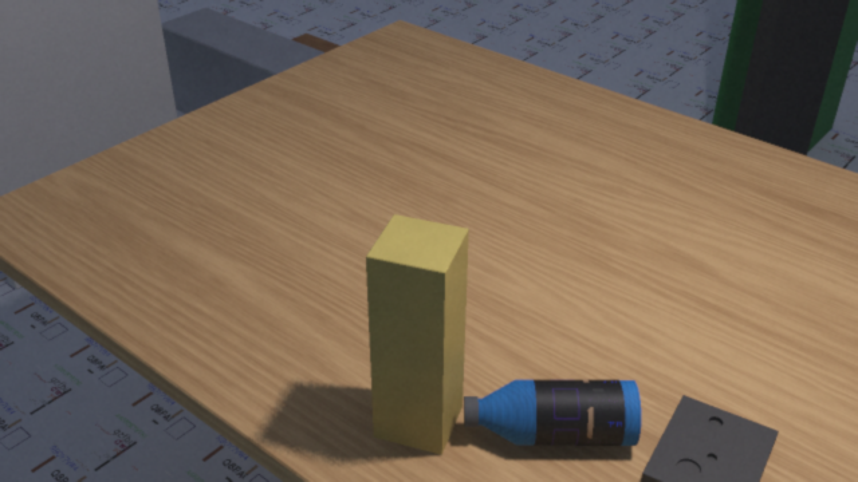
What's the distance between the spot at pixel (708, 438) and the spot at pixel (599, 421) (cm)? 11.8
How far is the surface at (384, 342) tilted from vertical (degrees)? 0
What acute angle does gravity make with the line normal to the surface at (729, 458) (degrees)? 0
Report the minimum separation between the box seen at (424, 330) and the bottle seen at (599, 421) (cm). 0.7
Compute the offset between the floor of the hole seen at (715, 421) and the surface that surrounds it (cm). 0.5
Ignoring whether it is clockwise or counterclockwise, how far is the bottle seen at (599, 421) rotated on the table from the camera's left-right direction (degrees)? 0
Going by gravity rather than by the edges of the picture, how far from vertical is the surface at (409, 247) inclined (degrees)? 90
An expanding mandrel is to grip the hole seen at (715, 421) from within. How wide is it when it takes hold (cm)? 1.4
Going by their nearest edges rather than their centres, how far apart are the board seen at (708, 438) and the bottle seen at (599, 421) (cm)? 1.6
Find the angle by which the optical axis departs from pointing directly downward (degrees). 55
